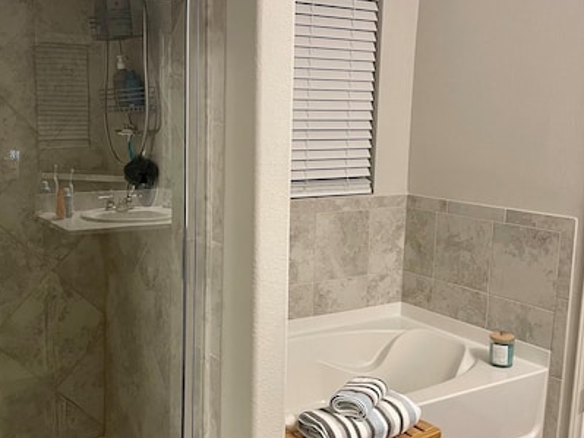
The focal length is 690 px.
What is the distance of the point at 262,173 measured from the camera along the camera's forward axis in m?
1.83

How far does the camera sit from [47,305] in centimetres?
233

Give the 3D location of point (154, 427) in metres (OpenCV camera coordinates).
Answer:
(-0.46, 0.70, 2.28)

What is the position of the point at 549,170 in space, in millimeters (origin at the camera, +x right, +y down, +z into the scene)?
(1076, -200, 2959)

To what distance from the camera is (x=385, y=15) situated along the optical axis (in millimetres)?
3423

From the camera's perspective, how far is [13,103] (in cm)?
190

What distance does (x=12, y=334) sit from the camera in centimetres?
209

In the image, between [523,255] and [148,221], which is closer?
[148,221]

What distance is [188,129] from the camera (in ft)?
6.64

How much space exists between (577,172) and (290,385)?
59.3 inches

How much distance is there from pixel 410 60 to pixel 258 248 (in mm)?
2047

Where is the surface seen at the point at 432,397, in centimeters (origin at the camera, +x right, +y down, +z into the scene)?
(53, 68, 262)

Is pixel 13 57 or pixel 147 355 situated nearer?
pixel 13 57

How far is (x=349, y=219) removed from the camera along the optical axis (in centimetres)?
344

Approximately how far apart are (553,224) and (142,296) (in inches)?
68.0

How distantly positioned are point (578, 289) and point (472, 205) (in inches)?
25.2

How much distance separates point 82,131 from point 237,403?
0.91 metres

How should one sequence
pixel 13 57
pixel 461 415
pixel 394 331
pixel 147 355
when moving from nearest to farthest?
pixel 13 57, pixel 147 355, pixel 461 415, pixel 394 331

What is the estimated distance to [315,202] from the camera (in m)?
3.30

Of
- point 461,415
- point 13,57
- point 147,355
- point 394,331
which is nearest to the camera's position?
point 13,57

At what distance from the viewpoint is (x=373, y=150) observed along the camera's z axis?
3526 millimetres

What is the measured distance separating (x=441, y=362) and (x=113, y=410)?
1605 mm

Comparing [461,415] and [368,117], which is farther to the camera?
[368,117]
